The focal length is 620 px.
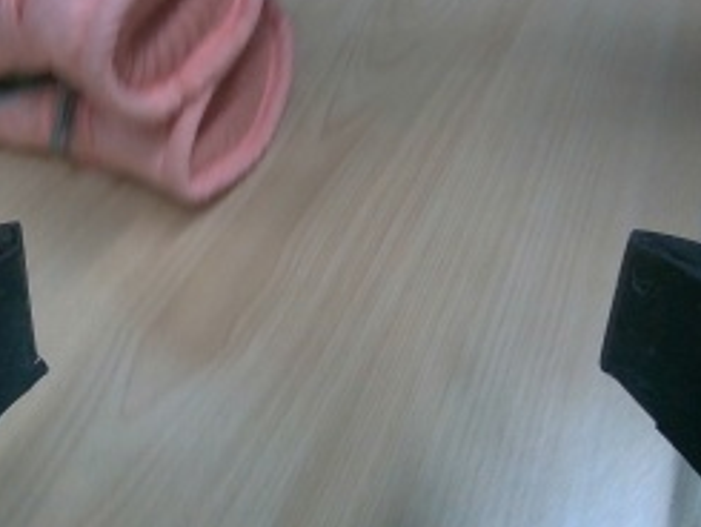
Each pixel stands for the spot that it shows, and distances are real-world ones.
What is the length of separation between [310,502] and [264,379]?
0.034 meters

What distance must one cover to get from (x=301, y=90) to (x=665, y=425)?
197 mm

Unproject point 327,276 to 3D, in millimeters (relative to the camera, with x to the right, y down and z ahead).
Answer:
(-8, 4, 193)

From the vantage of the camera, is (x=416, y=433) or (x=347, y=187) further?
(x=347, y=187)

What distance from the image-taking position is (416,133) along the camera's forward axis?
9.35 inches

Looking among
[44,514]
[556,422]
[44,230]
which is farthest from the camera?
[44,230]

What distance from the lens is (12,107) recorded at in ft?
0.673

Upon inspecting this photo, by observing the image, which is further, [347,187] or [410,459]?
[347,187]

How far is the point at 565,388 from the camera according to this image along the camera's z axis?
0.174 meters

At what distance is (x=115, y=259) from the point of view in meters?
0.192

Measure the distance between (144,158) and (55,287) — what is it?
5.0cm

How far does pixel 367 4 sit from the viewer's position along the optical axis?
29.9 cm

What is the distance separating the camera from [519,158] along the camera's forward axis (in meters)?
0.230

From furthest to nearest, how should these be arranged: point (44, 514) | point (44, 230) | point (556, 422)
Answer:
point (44, 230), point (556, 422), point (44, 514)

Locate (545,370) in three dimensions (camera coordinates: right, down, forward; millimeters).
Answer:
(51, 29, 177)

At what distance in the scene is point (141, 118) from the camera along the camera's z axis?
18.3 centimetres

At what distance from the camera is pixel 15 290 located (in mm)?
82

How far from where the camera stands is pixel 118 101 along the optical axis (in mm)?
174

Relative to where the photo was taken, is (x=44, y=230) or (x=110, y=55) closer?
(x=110, y=55)

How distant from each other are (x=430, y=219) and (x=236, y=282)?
68 mm

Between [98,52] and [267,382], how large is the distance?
10.0cm

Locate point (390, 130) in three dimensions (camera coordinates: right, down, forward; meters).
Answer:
(0.015, -0.050, 0.238)

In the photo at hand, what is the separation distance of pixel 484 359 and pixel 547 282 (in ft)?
0.116
